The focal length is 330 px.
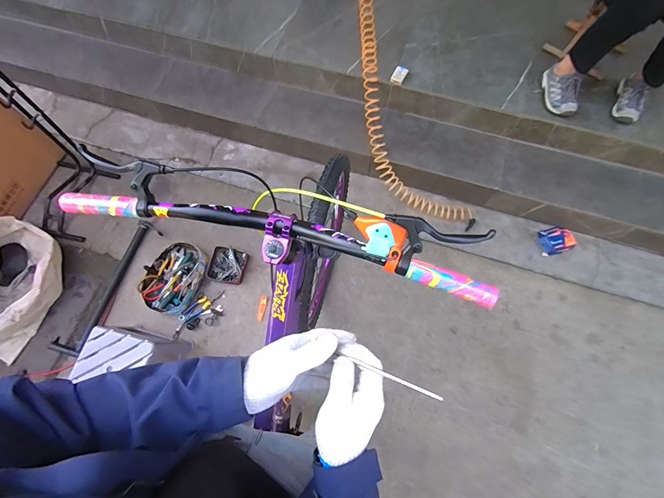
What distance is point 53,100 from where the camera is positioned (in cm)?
183.4

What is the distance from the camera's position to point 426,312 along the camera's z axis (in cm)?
138.3

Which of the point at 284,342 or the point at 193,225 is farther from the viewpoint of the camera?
the point at 193,225

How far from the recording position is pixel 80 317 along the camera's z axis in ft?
4.585

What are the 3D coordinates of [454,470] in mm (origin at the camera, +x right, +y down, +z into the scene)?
(451, 812, 1195)

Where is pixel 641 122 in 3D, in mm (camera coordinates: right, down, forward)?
(1286, -524, 1352)

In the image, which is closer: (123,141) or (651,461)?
(651,461)

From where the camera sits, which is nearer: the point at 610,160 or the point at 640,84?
the point at 640,84

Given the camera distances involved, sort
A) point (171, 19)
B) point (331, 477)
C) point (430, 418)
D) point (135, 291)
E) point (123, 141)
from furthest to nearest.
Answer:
point (123, 141) > point (171, 19) > point (135, 291) > point (430, 418) > point (331, 477)

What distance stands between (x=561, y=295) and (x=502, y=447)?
682mm

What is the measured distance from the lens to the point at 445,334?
135.7cm

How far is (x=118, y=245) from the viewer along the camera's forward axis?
1500mm

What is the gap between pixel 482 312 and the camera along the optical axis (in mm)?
1372

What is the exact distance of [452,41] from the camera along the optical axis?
151.9 cm

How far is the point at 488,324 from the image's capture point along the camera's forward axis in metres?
1.359

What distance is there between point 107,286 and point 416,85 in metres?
1.632

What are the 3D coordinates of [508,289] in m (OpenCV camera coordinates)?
(0.774, 0.179, 1.423)

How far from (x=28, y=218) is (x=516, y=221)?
7.529 feet

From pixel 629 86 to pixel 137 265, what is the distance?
2197 millimetres

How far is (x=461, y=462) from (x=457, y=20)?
1.931 m

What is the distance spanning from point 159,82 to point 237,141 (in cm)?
50.2

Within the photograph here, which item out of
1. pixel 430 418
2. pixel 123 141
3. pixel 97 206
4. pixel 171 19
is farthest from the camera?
pixel 123 141

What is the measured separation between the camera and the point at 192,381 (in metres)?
0.367
